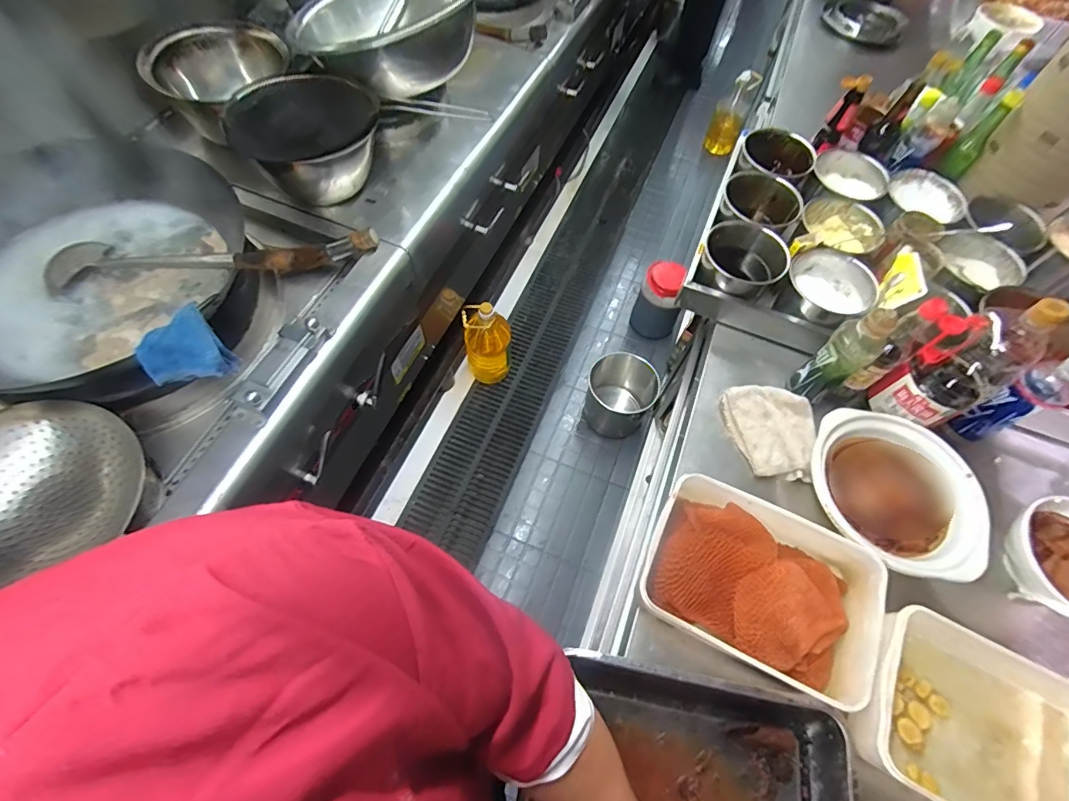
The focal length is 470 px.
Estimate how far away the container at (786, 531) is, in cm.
66.0
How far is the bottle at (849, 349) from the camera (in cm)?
75.6
